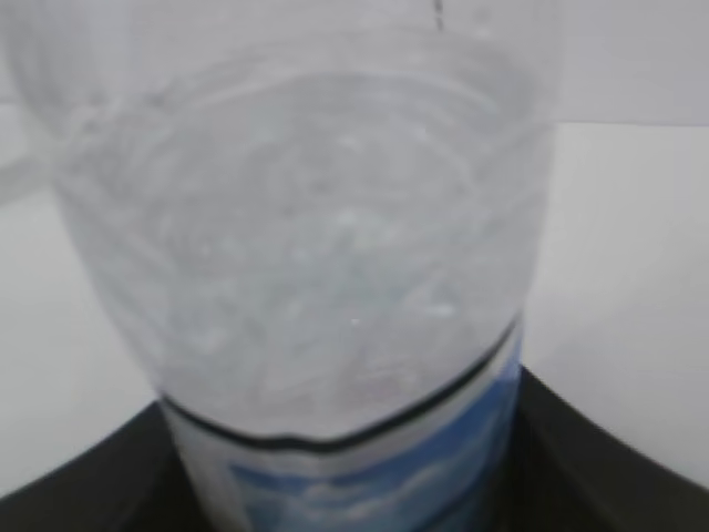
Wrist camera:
Of point (685,461) and point (14,152), the one in front from the camera's view is point (685,461).
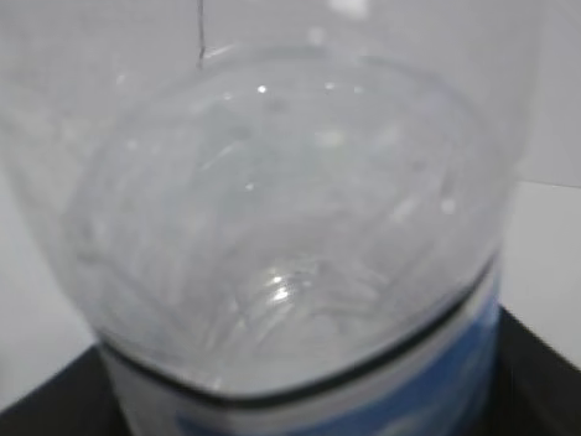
Of point (569,13) and point (6,322), the one in front from the camera's view is point (6,322).
